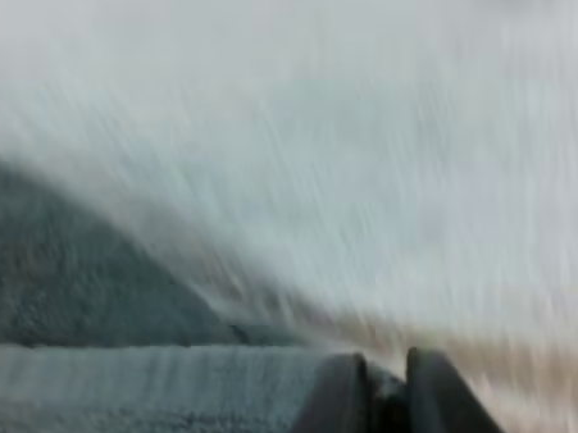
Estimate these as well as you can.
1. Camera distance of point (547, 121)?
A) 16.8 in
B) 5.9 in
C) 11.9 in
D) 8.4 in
C)
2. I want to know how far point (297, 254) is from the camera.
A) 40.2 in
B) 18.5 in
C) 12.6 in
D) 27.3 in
C)
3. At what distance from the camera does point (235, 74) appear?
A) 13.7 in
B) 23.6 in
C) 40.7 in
A)
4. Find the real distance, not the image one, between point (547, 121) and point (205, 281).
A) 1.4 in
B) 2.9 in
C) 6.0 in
C)
